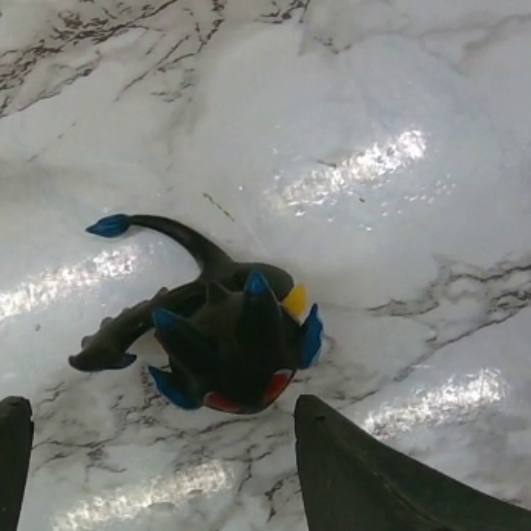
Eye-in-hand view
What about the black toy, within 0.55 inches of the jaw tips? Return a boolean.
=> False
